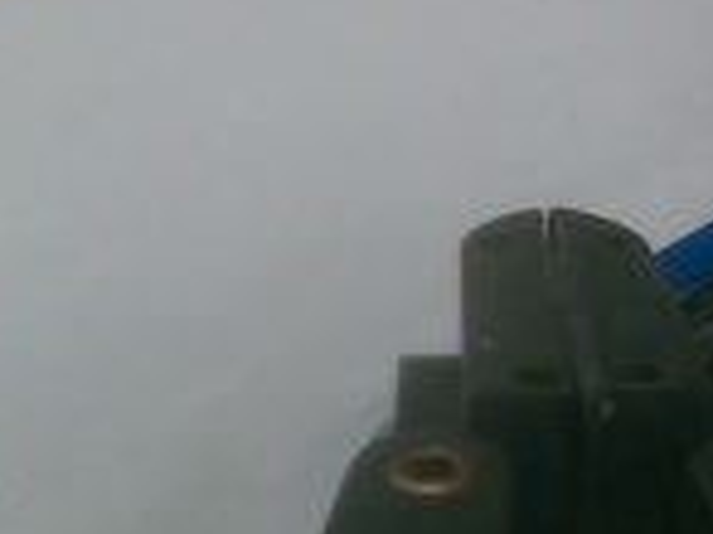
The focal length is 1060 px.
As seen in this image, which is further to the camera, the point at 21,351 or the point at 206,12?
the point at 206,12

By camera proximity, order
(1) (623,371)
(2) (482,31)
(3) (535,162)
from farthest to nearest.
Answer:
(2) (482,31), (3) (535,162), (1) (623,371)

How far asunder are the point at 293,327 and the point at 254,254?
0.057ft

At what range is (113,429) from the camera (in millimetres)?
158

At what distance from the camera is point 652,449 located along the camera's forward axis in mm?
79

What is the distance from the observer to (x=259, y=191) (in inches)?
7.48

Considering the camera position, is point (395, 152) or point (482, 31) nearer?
point (395, 152)

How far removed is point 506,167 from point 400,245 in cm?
2.7

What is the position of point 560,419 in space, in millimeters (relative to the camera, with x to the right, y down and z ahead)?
(16, 12, 80)

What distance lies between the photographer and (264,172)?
0.194 metres

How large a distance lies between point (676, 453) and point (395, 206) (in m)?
0.110

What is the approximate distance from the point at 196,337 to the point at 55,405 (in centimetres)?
2.3

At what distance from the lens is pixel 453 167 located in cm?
19.1

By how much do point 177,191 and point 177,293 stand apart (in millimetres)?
24

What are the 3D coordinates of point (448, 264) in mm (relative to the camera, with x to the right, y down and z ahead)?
(16, 0, 175)

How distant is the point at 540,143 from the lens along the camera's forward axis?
0.634 feet

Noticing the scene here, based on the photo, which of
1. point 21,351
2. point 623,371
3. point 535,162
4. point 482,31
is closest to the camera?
point 623,371

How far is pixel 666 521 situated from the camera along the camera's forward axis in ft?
0.256

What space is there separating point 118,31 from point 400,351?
0.106m

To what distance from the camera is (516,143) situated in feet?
0.636

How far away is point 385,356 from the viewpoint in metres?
0.163

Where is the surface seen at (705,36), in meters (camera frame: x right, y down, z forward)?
(0.073, -0.048, 0.212)
